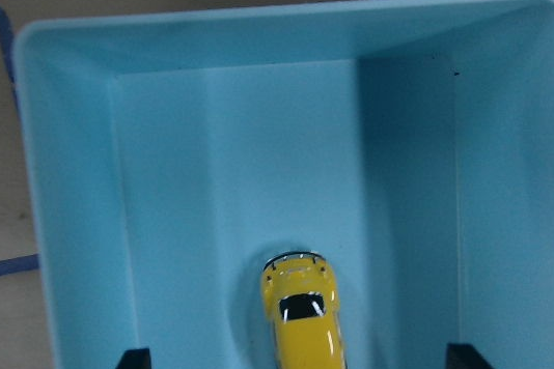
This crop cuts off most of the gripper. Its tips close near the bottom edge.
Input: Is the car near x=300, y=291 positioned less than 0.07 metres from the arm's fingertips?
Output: no
